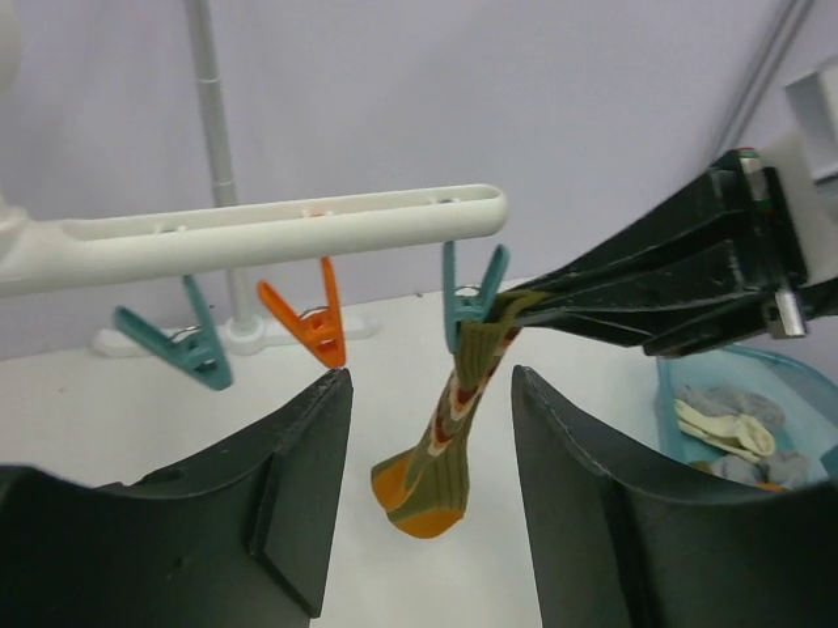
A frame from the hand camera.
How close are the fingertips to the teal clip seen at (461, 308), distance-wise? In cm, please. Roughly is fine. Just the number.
9
